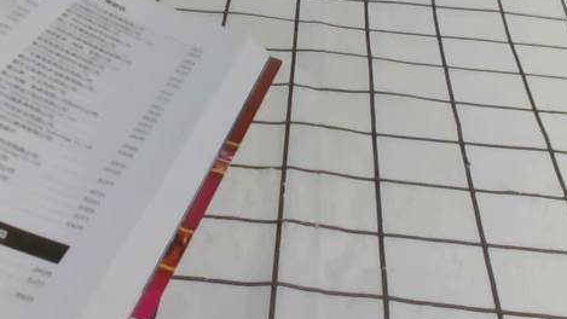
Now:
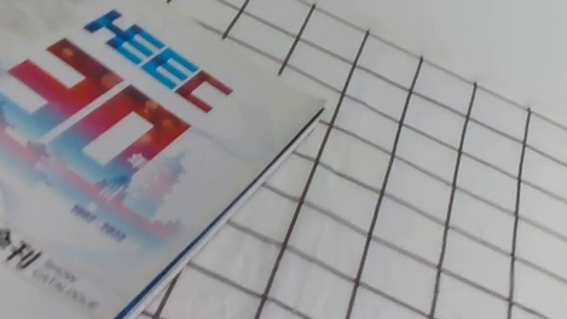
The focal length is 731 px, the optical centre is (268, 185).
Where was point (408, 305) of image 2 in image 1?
[440, 185]
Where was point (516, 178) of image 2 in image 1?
[507, 42]
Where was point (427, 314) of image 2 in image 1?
[465, 188]
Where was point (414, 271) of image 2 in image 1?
[435, 152]
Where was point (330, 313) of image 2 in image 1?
[359, 216]
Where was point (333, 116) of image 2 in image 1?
[293, 42]
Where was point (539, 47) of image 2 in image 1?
out of view
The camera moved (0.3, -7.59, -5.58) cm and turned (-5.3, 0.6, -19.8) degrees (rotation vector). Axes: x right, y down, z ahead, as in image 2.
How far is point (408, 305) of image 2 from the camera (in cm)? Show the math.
In image 1: (440, 185)
Lens distortion: small
With the camera's turn undone = (440, 185) rotated by (5.3, -0.6, 19.8) degrees = (434, 176)
Shift in y = 176 - 305 = -129 px
Pixels from centre = 176 - 185 = -9 px
Depth = (focal length * move down - pixels from centre * move ahead) / shift = (731 * (-7.59) - (-9) * (-5.58)) / (-129) = (-5548.29 - 50.22) / (-129) = -5598.51 / (-129) = 43.4 cm
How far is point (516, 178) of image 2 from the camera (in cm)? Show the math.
In image 1: (507, 42)
Lens distortion: small
With the camera's turn undone = (507, 42) rotated by (5.3, -0.6, 19.8) degrees = (549, 63)
Shift in y = 63 - 178 = -115 px
Pixels from centre = 63 - 185 = -122 px
Depth = (focal length * move down - pixels from centre * move ahead) / shift = (731 * (-7.59) - (-122) * (-5.58)) / (-115) = (-5548.29 - 680.76) / (-115) = -6229.05 / (-115) = 54.2 cm
